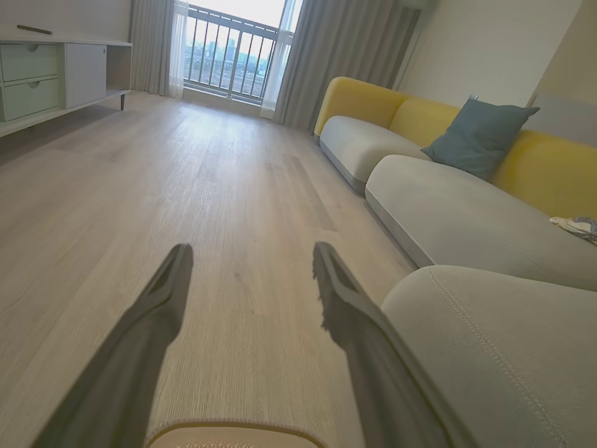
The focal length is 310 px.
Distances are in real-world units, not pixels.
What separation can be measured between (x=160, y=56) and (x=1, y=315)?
126.46 inches

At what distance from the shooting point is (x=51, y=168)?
1.207m

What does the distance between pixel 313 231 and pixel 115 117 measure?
1754 mm

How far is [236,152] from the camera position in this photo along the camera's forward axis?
213.5 centimetres

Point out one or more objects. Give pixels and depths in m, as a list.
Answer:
- small crumpled cloth [587, 229]: 1.169 m
- blue-grey pillow [479, 133]: 1.780 m

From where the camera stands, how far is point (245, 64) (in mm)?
3407

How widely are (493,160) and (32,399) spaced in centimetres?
206.6

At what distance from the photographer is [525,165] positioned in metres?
1.620

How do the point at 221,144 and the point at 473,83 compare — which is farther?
the point at 473,83

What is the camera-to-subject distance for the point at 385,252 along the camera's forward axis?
1.447 m

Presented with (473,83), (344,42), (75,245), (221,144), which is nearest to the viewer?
(75,245)

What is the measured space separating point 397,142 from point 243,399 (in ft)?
6.162

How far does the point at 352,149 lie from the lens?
216.0 cm

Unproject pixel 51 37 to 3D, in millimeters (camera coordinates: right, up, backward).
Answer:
(-1047, 798, -1129)

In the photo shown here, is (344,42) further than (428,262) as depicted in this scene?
Yes

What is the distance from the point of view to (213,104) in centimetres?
340.8

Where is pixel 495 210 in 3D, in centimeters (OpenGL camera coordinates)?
(71.3, 5.0, -118.3)

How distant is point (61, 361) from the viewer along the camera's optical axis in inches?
22.65
